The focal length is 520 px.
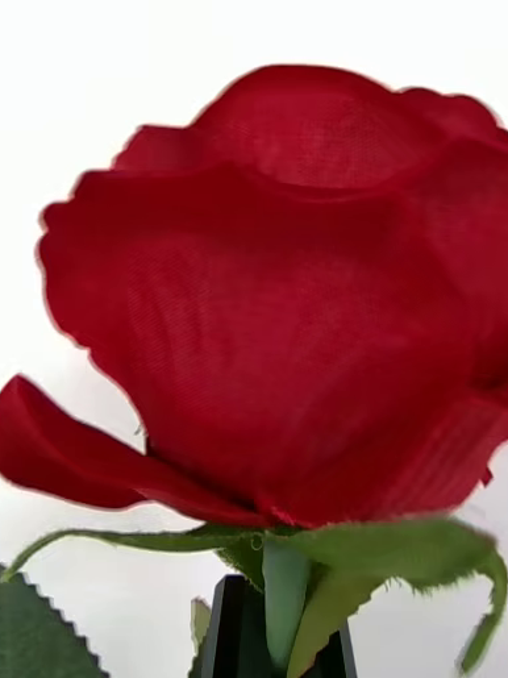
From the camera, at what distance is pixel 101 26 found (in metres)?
0.179

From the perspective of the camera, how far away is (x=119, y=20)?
17.8 centimetres

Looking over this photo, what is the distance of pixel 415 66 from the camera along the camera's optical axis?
0.533ft

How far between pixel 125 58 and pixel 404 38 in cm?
9.4

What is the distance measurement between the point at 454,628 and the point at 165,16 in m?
0.220

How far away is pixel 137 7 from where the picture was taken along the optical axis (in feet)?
0.581

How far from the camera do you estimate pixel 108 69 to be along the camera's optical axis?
17.8cm

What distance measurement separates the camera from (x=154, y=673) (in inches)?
6.61

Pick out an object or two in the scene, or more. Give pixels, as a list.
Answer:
- rose [315,316]

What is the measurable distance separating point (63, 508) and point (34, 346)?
0.055 meters

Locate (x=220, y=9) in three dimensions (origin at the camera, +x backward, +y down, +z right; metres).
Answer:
(-0.173, -0.112, -0.011)

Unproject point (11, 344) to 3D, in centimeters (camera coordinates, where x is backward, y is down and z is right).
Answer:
(-17.9, 0.2, -8.3)

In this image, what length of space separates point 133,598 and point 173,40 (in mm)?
187

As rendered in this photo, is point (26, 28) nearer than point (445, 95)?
No

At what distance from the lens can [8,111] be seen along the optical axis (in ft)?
0.599

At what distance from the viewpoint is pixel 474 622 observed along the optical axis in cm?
15.5
